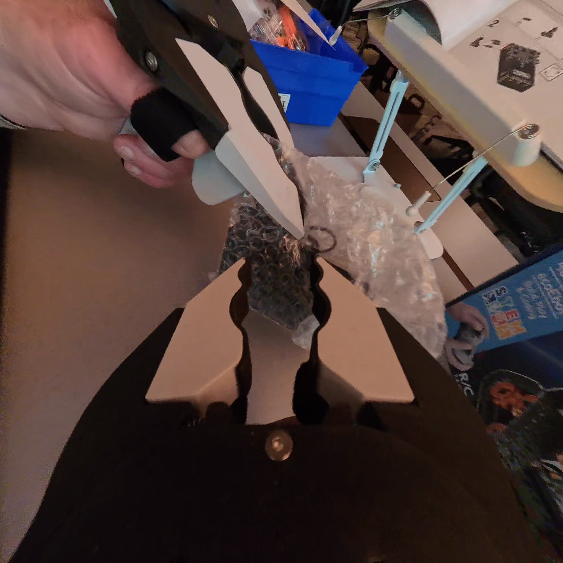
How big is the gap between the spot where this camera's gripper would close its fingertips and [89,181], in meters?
0.247

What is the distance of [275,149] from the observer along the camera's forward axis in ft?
0.436

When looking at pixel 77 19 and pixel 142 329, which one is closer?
pixel 77 19

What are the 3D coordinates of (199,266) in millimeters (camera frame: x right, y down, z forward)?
(-84, -15, 243)

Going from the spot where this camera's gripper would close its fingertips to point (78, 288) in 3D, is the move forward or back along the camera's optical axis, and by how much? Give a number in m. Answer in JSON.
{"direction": "forward", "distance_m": 0.049}

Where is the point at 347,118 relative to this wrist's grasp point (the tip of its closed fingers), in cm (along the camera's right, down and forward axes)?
(13.9, -33.2, 35.1)

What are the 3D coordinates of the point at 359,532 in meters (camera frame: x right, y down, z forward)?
(0.013, 0.041, 0.039)

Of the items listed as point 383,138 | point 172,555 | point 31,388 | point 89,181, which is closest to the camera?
point 172,555

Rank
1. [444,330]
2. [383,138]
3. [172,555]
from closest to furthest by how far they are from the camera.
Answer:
[172,555] < [444,330] < [383,138]

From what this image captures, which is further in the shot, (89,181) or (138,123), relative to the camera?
(89,181)

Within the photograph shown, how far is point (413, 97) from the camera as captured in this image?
82.65 inches

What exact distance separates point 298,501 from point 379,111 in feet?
2.408

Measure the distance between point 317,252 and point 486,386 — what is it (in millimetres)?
229

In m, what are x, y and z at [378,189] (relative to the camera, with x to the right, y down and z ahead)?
(0.157, -0.149, 0.384)

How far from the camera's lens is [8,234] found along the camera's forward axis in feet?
0.672

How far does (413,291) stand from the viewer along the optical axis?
138mm

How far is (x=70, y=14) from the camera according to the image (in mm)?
110

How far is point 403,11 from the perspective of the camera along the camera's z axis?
240 millimetres

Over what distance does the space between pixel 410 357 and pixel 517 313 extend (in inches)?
8.68

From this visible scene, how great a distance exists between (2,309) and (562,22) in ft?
1.604

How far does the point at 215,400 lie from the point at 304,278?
9.6 cm

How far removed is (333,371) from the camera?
0.069 metres

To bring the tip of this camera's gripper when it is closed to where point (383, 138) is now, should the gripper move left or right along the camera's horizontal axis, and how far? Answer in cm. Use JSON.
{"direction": "right", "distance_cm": 15.4}

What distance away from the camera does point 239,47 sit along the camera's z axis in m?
0.137

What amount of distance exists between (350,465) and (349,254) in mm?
105

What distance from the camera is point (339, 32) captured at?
289 mm

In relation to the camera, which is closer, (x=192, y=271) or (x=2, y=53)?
(x=2, y=53)
